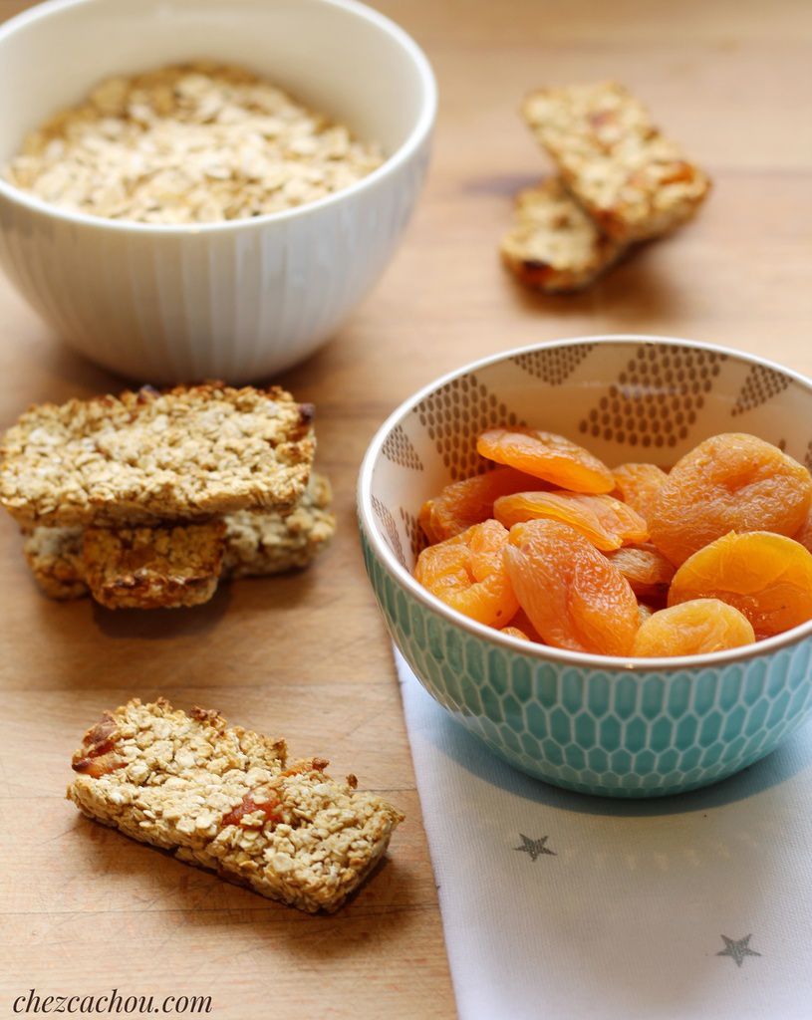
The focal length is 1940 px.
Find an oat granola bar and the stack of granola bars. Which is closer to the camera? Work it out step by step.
Oat granola bar: pixel (229, 803), depth ≈ 48.0 cm
Stack of granola bars: pixel (597, 185), depth ≈ 67.5 cm
Comparison: 48.0 < 67.5
Closer to the camera: oat granola bar
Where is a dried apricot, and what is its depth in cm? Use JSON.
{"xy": [575, 513], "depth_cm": 49.6}
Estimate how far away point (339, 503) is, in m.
0.59
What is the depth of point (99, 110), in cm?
66.2
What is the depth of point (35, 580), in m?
0.57
